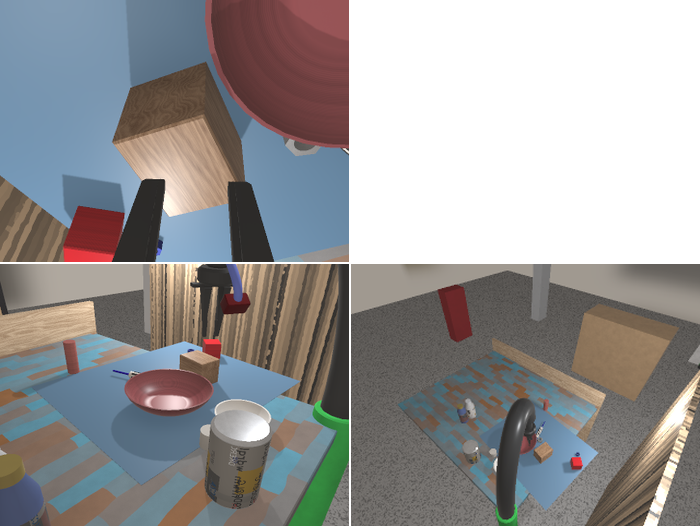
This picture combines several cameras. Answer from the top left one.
Q: Who is nearer to the camera, the block near (181, 139) or the cube near (93, 241)?
A: I'd say the block.
Q: Is point (0, 50) out past 30 centimetres from the camera?
A: No.
Q: camera to point (76, 216) distance pls
A: Roughly 33.2 centimetres from the viewpoint.
